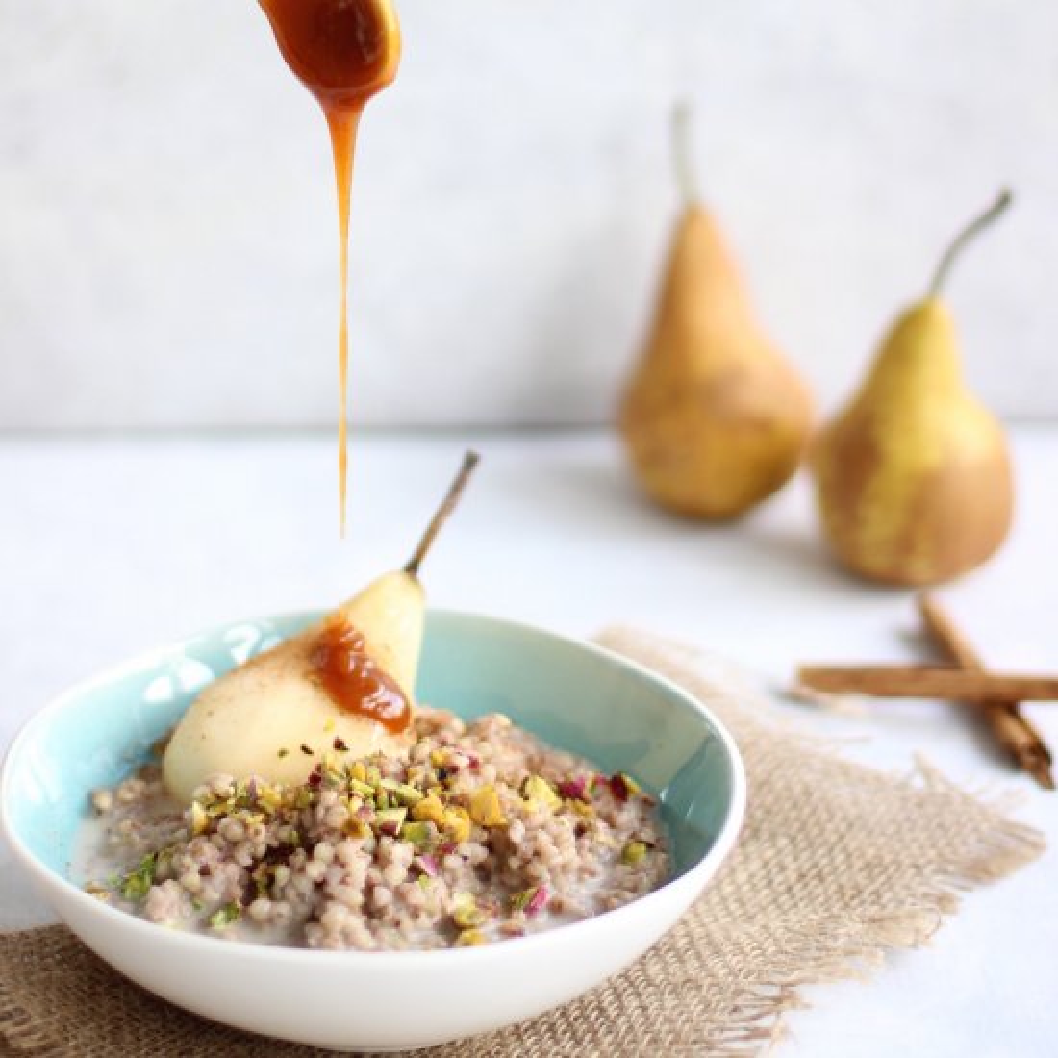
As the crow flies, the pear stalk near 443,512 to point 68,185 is 31.1 cm.
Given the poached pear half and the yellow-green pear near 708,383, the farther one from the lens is the yellow-green pear.
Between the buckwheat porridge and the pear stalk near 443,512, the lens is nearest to the buckwheat porridge.
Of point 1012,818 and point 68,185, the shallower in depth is point 1012,818.
